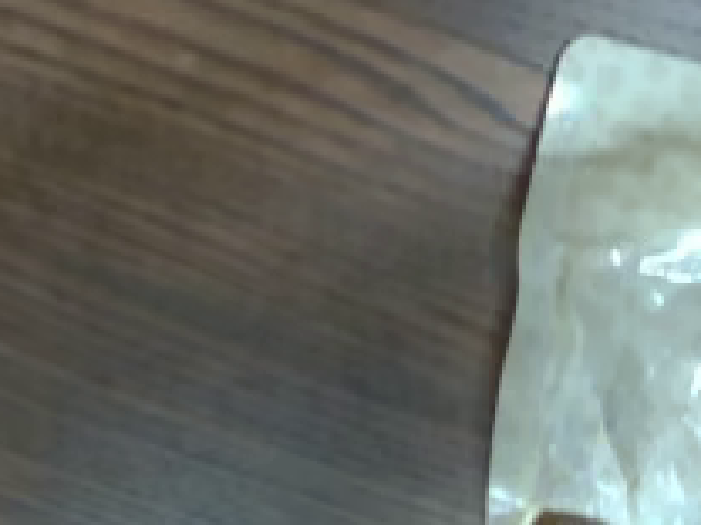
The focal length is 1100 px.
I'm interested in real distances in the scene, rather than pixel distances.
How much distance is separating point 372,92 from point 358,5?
0.061 feet

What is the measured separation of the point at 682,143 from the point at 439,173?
5.2 cm

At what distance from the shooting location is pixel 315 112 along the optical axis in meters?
0.234

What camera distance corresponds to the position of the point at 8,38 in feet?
0.781

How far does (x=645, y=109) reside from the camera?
0.223 metres

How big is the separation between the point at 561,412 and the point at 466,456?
1.09 inches

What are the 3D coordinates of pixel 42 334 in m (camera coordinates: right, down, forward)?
(-0.066, 0.015, 0.250)

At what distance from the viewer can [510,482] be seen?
238 millimetres

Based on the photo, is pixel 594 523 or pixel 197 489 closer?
pixel 594 523

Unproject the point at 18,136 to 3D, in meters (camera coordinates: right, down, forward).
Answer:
(-0.069, -0.027, 0.242)

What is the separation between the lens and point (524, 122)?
9.05 inches

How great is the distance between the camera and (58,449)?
0.255 metres

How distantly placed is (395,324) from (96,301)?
6.5 centimetres

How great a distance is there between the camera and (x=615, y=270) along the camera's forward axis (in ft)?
0.715

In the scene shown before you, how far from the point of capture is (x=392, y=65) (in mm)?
231

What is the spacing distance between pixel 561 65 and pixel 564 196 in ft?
0.092

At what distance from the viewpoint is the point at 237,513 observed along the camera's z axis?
25.4 cm

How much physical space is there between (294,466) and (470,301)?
0.177 feet

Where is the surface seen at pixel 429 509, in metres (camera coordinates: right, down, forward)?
(0.019, 0.055, 0.249)
